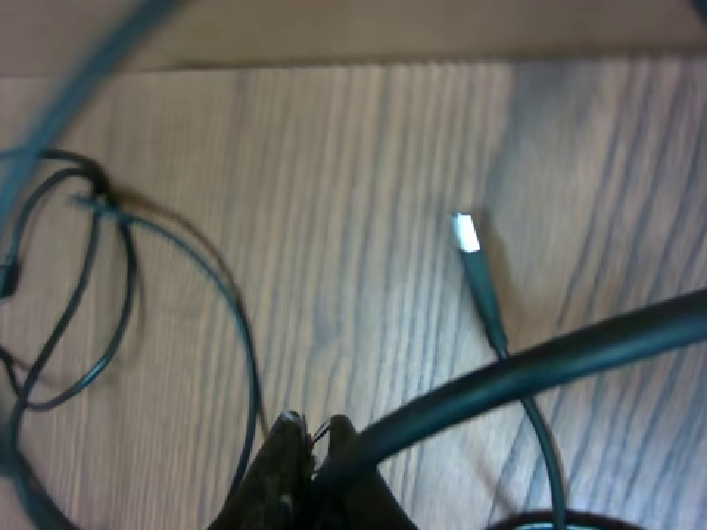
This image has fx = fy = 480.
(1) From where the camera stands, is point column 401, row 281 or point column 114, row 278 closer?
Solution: point column 401, row 281
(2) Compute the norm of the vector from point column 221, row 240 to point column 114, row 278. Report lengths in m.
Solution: 0.079
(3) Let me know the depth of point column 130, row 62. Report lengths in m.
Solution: 0.238
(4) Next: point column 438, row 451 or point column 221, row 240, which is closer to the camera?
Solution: point column 438, row 451
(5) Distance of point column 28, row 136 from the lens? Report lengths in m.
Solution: 0.282
